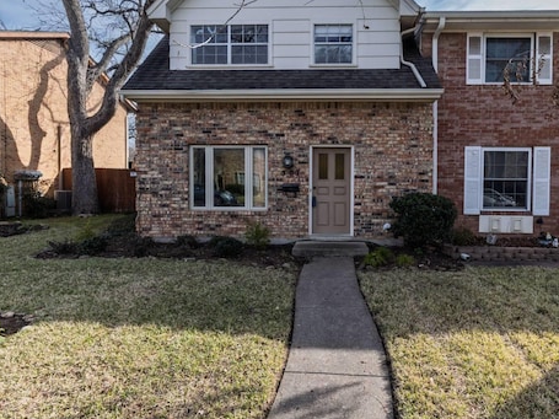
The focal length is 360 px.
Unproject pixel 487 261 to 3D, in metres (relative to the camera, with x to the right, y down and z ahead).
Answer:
(4.13, 1.03, 6.82)

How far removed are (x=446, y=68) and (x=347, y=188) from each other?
3.73 meters

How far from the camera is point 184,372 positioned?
10.4ft

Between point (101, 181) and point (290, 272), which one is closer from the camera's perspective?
point (290, 272)

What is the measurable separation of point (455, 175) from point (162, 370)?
7.43 metres

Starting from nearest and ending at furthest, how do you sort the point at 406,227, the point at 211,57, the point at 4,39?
the point at 406,227 < the point at 211,57 < the point at 4,39

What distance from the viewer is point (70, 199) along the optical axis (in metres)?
15.9

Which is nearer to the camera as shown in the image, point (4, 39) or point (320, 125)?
point (320, 125)

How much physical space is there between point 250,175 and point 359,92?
302cm

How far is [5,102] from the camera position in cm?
1464

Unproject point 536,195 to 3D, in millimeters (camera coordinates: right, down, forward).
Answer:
(6049, -312, 7870)

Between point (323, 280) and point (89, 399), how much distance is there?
3502 millimetres

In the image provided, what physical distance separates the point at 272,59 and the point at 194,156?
286cm

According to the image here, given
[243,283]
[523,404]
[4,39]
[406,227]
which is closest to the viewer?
[523,404]

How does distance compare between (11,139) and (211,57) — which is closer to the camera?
(211,57)

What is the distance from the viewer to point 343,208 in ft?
26.7

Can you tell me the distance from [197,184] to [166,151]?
1.00 meters

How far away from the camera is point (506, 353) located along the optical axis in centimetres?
320

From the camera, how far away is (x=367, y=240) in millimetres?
7937

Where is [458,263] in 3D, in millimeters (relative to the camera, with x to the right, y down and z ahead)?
(3397, 1023, 6546)

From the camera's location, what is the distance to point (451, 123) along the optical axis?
8069 mm

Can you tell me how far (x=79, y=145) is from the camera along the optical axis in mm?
14317

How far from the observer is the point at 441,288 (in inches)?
201
